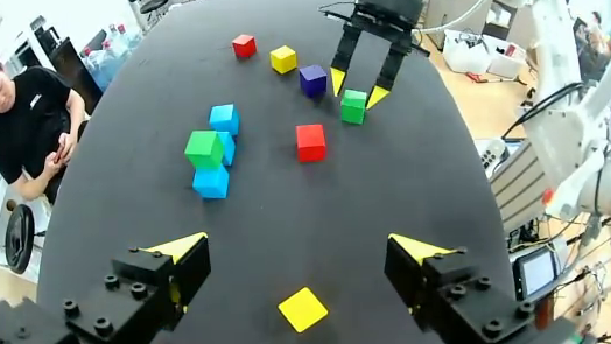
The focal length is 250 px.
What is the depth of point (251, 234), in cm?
24.1
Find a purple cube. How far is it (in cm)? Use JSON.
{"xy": [315, 81], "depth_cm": 33.0}
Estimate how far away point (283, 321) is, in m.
0.19
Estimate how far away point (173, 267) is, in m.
0.07
